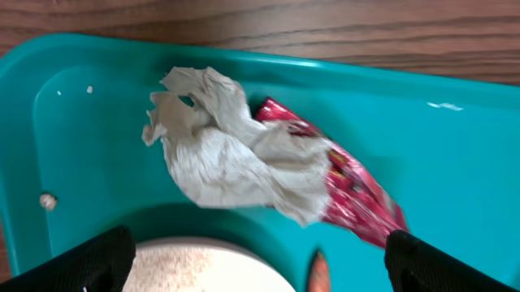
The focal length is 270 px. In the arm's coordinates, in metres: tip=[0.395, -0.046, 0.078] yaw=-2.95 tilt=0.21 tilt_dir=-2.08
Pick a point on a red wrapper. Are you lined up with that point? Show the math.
Red wrapper: at (363, 211)
Spot straight below the gripper: (248, 193)
Error right in the picture ≈ 0.073 m
Error up in the picture ≈ -0.024 m
Picture right, in the arm's axes = (cos(yaw), sin(yaw)) = (cos(-2.95), sin(-2.95)) = (-0.982, -0.190)
Picture up, in the arm's axes = (-sin(yaw), cos(yaw)) = (0.190, -0.982)
Move = error right × picture right + error up × picture up = 0.073 × (-0.982, -0.190) + (-0.024) × (0.190, -0.982) = (-0.076, 0.010) m
Goal = tip + move = (0.395, -0.046) + (-0.076, 0.010) = (0.319, -0.036) m
Distance to move = √((-0.076)² + 0.010²) = 0.077 m
Lined up (within 0.02 m)? 0.077 ≥ 0.02, so no
